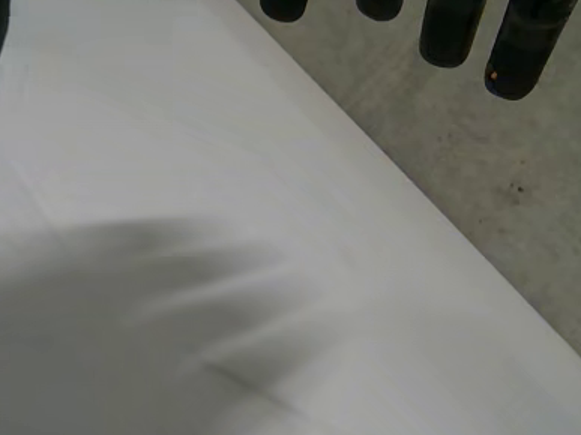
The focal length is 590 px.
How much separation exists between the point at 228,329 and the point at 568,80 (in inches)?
20.98

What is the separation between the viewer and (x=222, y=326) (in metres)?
0.224

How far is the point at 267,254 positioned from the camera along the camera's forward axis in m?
0.292

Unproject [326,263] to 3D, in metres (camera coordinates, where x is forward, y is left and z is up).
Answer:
(0.333, -0.020, -0.026)

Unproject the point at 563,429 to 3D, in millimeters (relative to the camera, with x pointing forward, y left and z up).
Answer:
(405, -185, -144)

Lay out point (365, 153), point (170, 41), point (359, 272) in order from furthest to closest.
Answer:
1. point (365, 153)
2. point (170, 41)
3. point (359, 272)

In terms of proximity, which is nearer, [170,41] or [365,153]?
[170,41]

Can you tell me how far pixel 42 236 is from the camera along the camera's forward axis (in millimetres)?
192

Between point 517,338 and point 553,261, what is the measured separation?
0.169 meters

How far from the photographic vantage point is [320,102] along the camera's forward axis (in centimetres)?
66.6

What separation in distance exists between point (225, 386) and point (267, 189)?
6.72 inches

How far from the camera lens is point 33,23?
0.305 meters

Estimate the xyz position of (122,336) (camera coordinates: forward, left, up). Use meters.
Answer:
(0.184, 0.053, -0.038)

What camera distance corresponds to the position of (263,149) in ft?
1.315

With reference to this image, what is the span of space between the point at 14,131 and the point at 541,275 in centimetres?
56.8

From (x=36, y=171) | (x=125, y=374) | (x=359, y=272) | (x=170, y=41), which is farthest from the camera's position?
(x=170, y=41)

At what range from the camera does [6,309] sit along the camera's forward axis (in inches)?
6.31

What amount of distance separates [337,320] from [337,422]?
0.070 meters

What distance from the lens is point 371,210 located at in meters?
0.474

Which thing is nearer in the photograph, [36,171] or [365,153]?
[36,171]

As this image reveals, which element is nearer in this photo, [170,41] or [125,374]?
[125,374]

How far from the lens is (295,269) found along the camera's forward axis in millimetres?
301

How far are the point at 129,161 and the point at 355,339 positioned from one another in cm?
13.7
